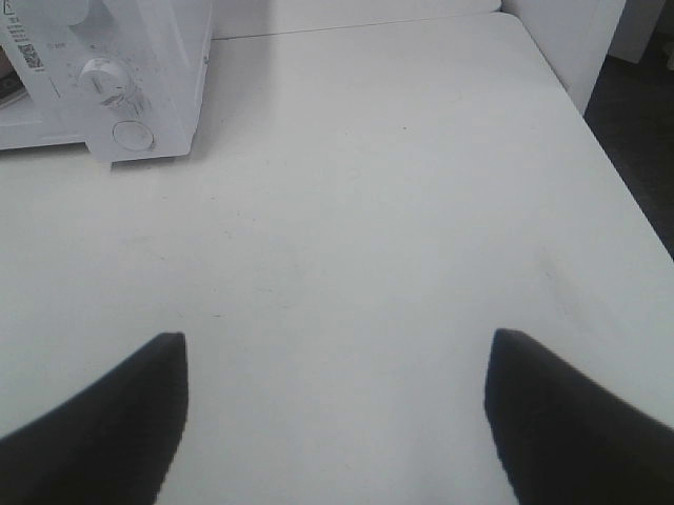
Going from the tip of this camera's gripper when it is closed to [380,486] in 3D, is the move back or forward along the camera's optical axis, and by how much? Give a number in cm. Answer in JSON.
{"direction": "forward", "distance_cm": 20.8}

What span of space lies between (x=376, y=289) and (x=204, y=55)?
1.215ft

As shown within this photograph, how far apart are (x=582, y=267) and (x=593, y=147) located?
0.510 feet

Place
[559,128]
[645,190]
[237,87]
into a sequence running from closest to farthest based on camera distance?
[559,128]
[237,87]
[645,190]

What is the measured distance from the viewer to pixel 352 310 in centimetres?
41.1

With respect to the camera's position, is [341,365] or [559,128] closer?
[341,365]

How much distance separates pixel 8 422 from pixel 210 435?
5.70 inches

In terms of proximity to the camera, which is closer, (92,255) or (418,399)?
(418,399)

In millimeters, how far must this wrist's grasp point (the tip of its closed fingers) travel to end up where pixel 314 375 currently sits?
268

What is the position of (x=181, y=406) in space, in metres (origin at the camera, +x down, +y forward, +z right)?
(0.038, 0.115, -0.034)

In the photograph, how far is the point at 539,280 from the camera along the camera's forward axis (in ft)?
1.379

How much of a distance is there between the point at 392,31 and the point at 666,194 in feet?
3.438

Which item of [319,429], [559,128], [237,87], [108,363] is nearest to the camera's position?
[319,429]

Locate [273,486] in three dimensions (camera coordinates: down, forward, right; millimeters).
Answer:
(160, 333, -40)

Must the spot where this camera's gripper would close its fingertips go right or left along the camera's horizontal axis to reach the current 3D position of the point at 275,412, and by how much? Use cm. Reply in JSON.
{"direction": "left", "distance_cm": 4.2}

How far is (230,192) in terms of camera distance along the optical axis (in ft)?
1.665

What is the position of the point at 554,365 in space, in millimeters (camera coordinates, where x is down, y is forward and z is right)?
(25, 99, 41)

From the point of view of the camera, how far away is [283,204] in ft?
1.614

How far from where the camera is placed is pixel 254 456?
13.60 inches

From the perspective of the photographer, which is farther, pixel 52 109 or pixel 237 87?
pixel 237 87

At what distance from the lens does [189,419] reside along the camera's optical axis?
365 mm

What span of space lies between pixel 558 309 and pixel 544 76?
31.7cm

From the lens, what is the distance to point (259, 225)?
0.476 m

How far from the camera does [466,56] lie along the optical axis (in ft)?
2.093

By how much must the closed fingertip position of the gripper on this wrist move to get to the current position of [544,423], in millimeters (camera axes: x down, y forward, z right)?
(3, -27, 37)

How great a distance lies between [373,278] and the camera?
431 millimetres

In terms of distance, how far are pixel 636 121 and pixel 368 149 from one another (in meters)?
1.354
